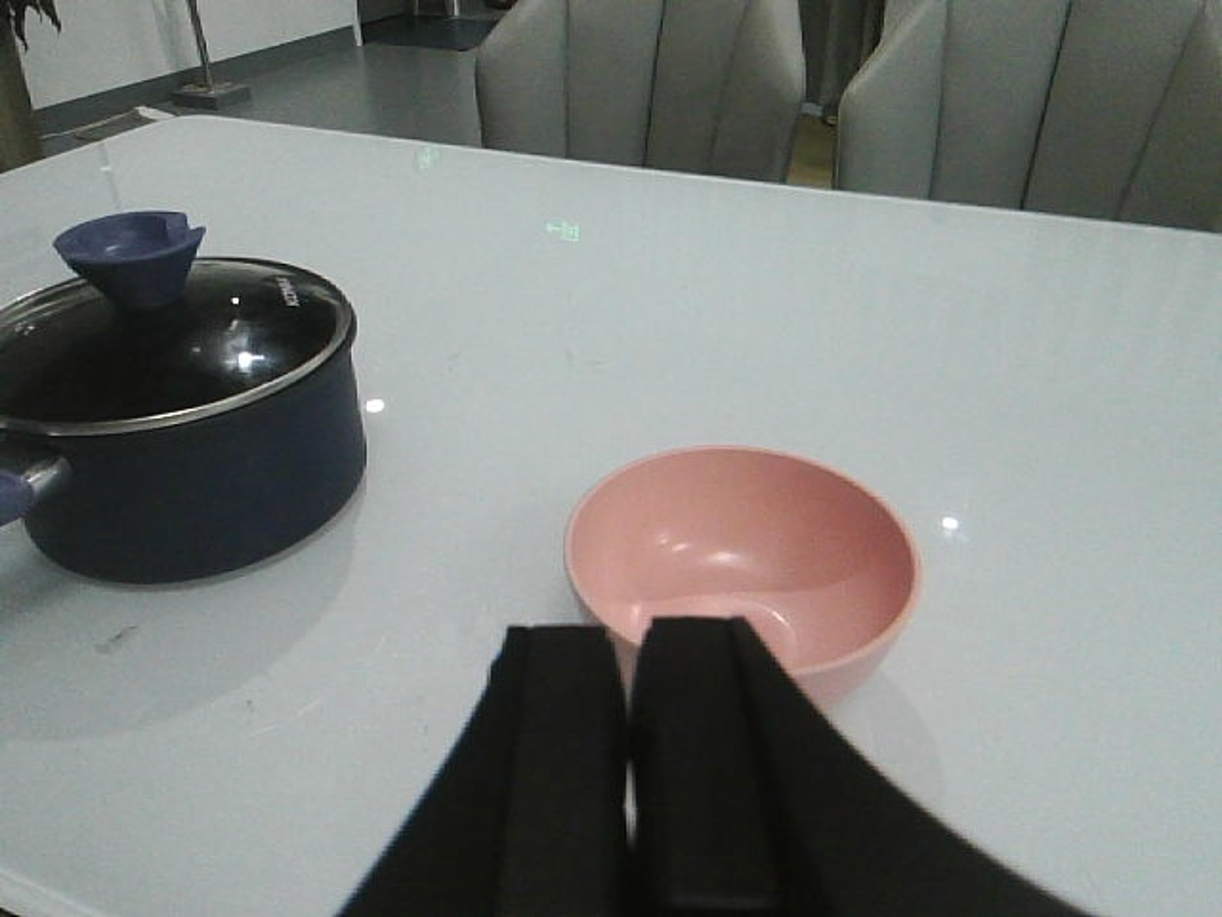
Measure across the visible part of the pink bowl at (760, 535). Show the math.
True size: about 13.1 cm
Edges: (568, 533), (913, 599)
Size in pixels = sqrt((913 - 568)^2 + (599 - 533)^2) = 351 px
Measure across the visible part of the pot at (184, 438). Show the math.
True size: about 13.0 cm
Edges: (182, 293), (182, 579)
Size in pixels = 579 - 293 = 286 px
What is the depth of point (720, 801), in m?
0.08
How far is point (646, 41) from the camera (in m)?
1.32
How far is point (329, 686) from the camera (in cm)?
37.6
